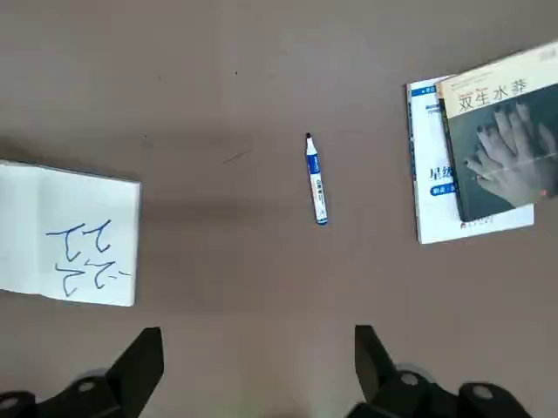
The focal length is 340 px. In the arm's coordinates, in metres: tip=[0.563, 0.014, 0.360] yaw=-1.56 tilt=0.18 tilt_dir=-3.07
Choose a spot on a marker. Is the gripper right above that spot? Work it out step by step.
Marker: pixel (318, 199)
Going straight down, the gripper lands at: (272, 176)
Gap right in the picture: about 0.068 m
Gap up in the picture: about -0.033 m
Picture right, in the arm's axes = (cos(yaw), sin(yaw)) = (cos(-1.56), sin(-1.56)) = (0.011, -1.000)
Picture up, in the arm's axes = (-sin(yaw), cos(yaw)) = (1.000, 0.011)
Move = gap right * picture right + gap up * picture up = 0.068 * (0.011, -1.000) + (-0.033) * (1.000, 0.011) = (-0.032, -0.068) m
Goal = tip + move = (0.563, 0.014) + (-0.032, -0.068) = (0.531, -0.054) m
Length of the move = sqrt((-0.032)^2 + (-0.068)^2) = 0.075 m
Lined up (within 0.02 m)? 0.075 >= 0.02, so no
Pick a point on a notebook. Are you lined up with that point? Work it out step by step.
Notebook: pixel (438, 222)
Going straight down, the gripper lands at: (272, 176)
Gap right in the picture: about 0.250 m
Gap up in the picture: about -0.070 m
Picture right, in the arm's axes = (cos(yaw), sin(yaw)) = (cos(-1.56), sin(-1.56)) = (0.011, -1.000)
Picture up, in the arm's axes = (-sin(yaw), cos(yaw)) = (1.000, 0.011)
Move = gap right * picture right + gap up * picture up = 0.250 * (0.011, -1.000) + (-0.070) * (1.000, 0.011) = (-0.067, -0.251) m
Goal = tip + move = (0.563, 0.014) + (-0.067, -0.251) = (0.496, -0.237) m
Length of the move = sqrt((-0.067)^2 + (-0.251)^2) = 0.260 m
Lined up (within 0.02 m)? 0.260 >= 0.02, so no
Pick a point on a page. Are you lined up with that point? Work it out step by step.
Page: pixel (90, 212)
Going straight down, the gripper lands at: (272, 176)
Gap right in the picture: about -0.273 m
Gap up in the picture: about -0.050 m
Picture right, in the arm's axes = (cos(yaw), sin(yaw)) = (cos(-1.56), sin(-1.56)) = (0.011, -1.000)
Picture up, in the arm's axes = (-sin(yaw), cos(yaw)) = (1.000, 0.011)
Move = gap right * picture right + gap up * picture up = -0.273 * (0.011, -1.000) + (-0.050) * (1.000, 0.011) = (-0.053, 0.272) m
Goal = tip + move = (0.563, 0.014) + (-0.053, 0.272) = (0.510, 0.286) m
Length of the move = sqrt((-0.053)^2 + 0.272^2) = 0.277 m
Lined up (within 0.02 m)? 0.277 >= 0.02, so no
